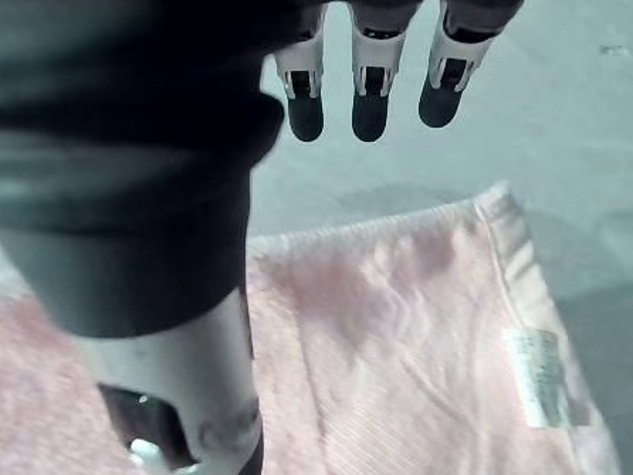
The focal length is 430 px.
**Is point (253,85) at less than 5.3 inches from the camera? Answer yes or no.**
Yes.

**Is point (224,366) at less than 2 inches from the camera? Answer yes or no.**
No.

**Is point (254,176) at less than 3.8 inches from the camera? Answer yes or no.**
No.

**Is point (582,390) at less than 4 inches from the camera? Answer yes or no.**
No.

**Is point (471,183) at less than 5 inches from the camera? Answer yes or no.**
No.

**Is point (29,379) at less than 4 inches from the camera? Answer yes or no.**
No.

